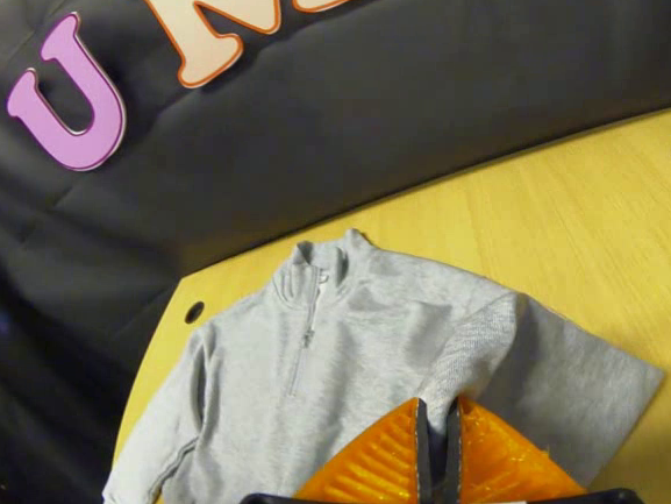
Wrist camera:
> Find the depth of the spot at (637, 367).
Approximately 186 millimetres.
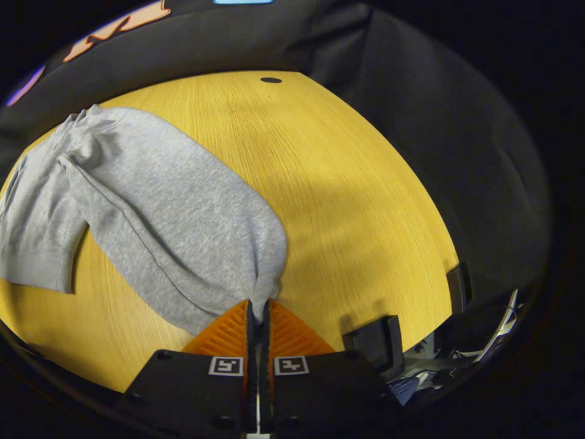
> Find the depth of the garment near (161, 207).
Approximately 139 millimetres.
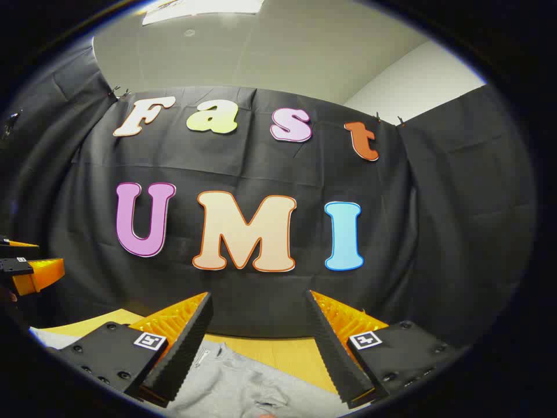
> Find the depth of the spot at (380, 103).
Approximately 1382 millimetres.
